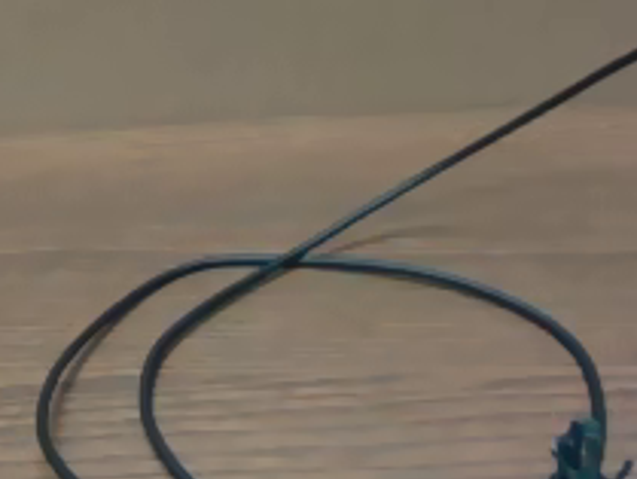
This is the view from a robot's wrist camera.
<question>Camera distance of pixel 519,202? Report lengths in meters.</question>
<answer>Its depth is about 0.540 m.</answer>
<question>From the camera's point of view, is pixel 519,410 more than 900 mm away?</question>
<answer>nope</answer>
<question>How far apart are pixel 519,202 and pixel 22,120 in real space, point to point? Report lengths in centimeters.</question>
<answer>Straight line: 30.6 cm.</answer>
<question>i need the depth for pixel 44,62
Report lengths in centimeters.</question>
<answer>It's 60.8 cm away.</answer>
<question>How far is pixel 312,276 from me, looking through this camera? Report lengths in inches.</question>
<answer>Close to 18.9 in.</answer>
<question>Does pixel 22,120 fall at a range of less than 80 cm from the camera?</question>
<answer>yep</answer>
